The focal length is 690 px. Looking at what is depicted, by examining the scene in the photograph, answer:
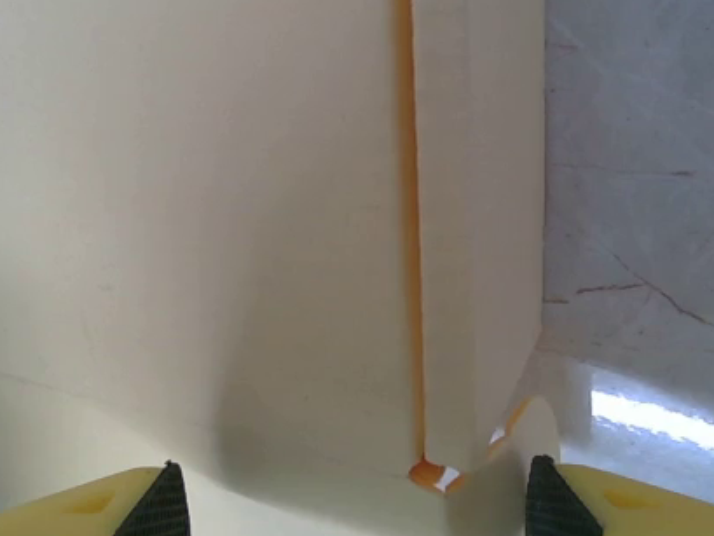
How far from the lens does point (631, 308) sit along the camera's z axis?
0.105m

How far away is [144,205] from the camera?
0.093m

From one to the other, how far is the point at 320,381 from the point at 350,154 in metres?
0.031

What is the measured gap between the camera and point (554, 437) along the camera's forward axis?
0.112 metres

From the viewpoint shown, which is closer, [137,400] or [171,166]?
[171,166]

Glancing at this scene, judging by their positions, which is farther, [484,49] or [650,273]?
[650,273]

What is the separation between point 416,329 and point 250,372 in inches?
1.05

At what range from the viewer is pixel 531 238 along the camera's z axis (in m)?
0.098

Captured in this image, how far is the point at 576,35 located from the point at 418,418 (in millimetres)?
57

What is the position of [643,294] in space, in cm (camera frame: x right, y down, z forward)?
(4.3, 0.4, 10.4)

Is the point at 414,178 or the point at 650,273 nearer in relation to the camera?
the point at 414,178

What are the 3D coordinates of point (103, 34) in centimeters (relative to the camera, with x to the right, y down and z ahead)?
(-3.3, -3.0, 8.7)

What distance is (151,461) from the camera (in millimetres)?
115

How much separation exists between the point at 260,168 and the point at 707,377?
73mm

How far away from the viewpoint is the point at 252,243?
0.285 feet

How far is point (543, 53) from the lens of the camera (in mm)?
94

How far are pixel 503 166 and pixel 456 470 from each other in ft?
0.128

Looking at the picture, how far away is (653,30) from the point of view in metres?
0.091

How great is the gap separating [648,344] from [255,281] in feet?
0.200

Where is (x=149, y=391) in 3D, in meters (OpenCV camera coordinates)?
(-0.033, 0.019, 0.108)

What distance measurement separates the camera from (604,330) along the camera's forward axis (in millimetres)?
108
